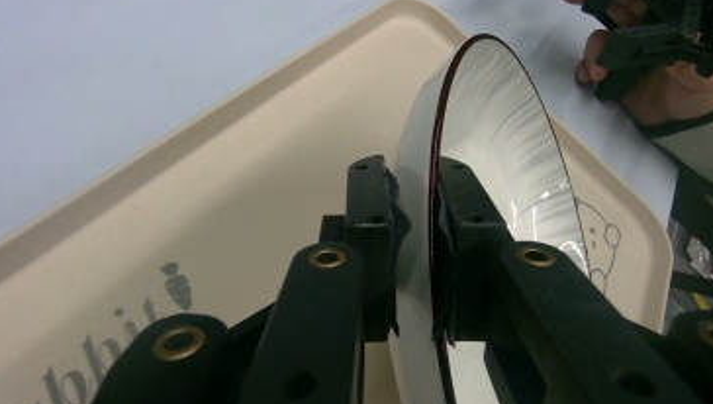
Locate a plate with one point. (508, 122)
distance camera the spot at (700, 71)
No need to be exact. Reply in plain English. Roughly 246 mm from the viewpoint.
